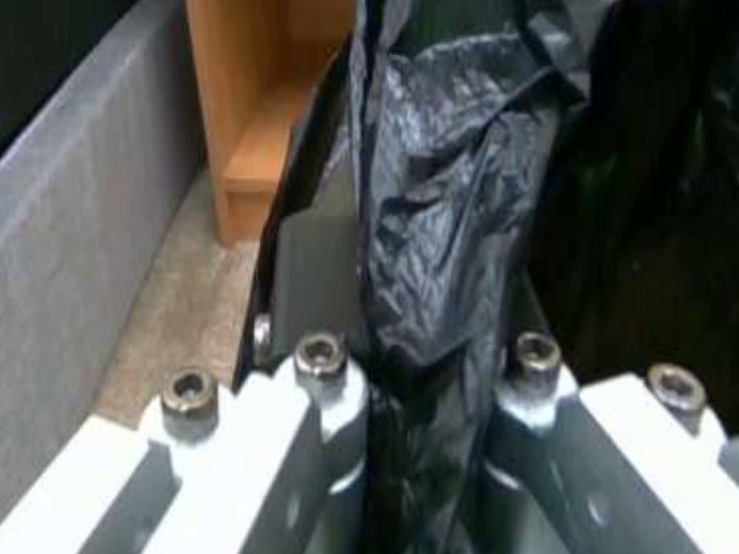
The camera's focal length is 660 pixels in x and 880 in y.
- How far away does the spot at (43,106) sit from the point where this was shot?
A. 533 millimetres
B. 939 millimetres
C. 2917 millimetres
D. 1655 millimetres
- A
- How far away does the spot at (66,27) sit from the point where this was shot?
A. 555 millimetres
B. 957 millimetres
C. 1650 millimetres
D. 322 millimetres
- A
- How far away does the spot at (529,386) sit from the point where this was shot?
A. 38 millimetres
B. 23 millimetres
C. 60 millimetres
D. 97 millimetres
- D
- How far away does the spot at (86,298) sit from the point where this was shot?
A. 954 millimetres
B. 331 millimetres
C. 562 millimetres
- C
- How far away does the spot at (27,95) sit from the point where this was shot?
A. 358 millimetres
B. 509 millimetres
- B
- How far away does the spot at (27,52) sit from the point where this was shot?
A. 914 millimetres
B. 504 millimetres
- B
